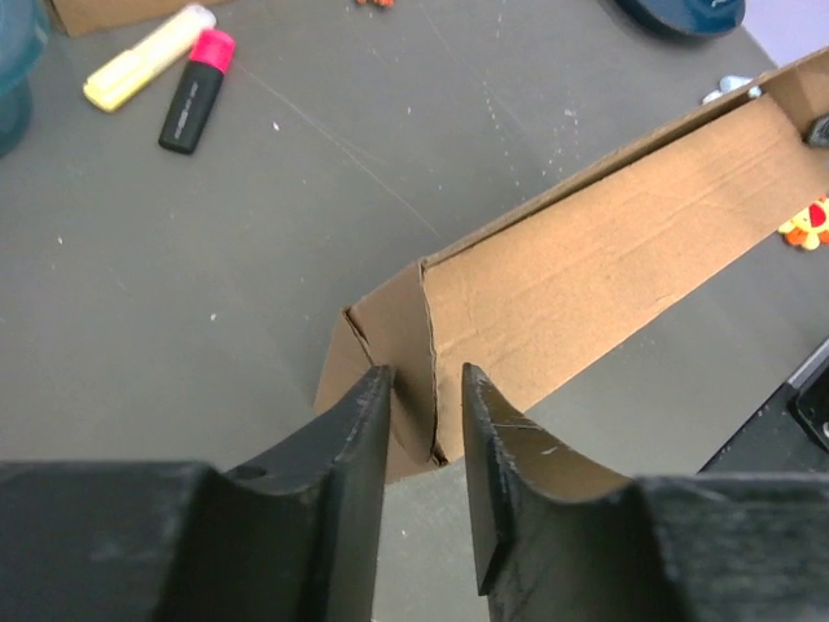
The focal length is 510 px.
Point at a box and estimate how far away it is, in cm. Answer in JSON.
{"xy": [527, 301], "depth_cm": 17.9}
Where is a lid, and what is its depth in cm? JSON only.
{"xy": [27, 38], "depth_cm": 27.5}
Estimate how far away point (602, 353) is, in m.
0.179
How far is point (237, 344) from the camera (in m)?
0.327
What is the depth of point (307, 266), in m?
0.358
